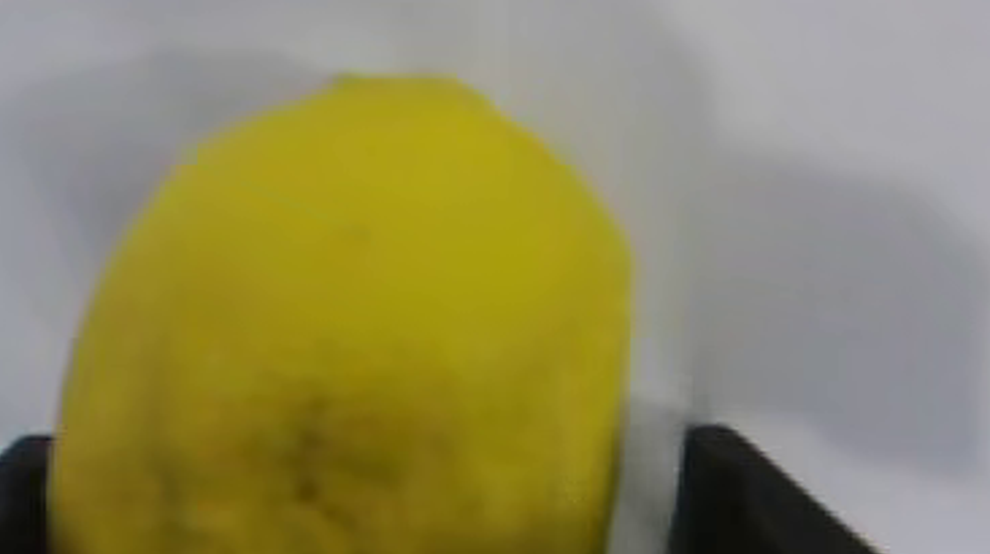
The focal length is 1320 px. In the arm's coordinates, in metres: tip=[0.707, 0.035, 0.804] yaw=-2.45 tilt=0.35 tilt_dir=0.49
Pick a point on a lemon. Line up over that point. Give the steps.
Lemon: pixel (347, 482)
Going straight down, the gripper lands at: (364, 523)
Offset right in the image ≈ 0.009 m
Offset up in the image ≈ 0.021 m
Image right, in the arm's axes = (cos(yaw), sin(yaw)) = (cos(-2.45), sin(-2.45)) = (-0.770, -0.638)
Image up, in the arm's axes = (-sin(yaw), cos(yaw)) = (0.638, -0.770)
Move = offset right × image right + offset up × image up = 0.009 × (-0.770, -0.638) + 0.021 × (0.638, -0.770) = (0.006, -0.022) m
New position = tip + move = (0.707, 0.035) + (0.006, -0.022) = (0.713, 0.013) m
Distance to move = √(0.006² + (-0.022)²) = 0.023 m
Lined up before the move (within 0.02 m)? 0.023 ≥ 0.02, so no
